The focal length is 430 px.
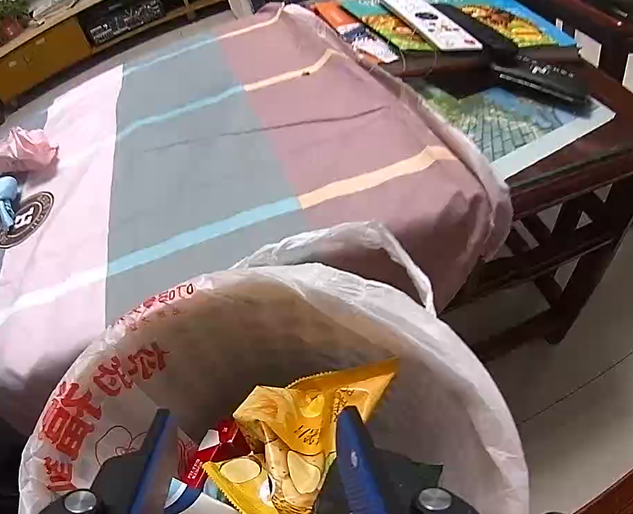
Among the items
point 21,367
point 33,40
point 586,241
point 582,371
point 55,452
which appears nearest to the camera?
point 55,452

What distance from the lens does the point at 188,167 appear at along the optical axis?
0.362 meters

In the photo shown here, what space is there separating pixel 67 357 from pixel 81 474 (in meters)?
0.084

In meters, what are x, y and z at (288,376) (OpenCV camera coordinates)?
(-0.020, 0.086, 0.299)

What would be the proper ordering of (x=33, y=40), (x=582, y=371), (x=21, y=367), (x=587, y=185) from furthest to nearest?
(x=33, y=40), (x=582, y=371), (x=587, y=185), (x=21, y=367)

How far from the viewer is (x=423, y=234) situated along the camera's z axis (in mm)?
288

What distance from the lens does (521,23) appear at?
0.435 m

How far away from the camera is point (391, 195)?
0.300 metres

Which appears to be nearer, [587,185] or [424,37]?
[587,185]

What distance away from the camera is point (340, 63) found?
0.421 m

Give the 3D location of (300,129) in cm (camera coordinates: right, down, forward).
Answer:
(-1.2, -11.4, 36.9)

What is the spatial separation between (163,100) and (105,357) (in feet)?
1.116

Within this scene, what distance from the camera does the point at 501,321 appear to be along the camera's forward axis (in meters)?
0.700

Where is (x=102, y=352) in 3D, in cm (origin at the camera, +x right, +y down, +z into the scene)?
(-13.3, 5.8, 23.9)

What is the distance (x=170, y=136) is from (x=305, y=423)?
0.314 m

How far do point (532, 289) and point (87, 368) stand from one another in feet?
2.406

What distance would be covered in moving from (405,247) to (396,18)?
330 mm

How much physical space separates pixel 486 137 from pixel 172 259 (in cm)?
27.5

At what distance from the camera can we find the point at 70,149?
1.456 ft

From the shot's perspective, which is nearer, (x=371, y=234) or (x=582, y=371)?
(x=371, y=234)

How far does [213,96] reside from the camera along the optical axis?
44.2 cm

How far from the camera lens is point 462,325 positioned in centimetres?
71.2

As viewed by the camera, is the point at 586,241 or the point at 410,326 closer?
the point at 410,326
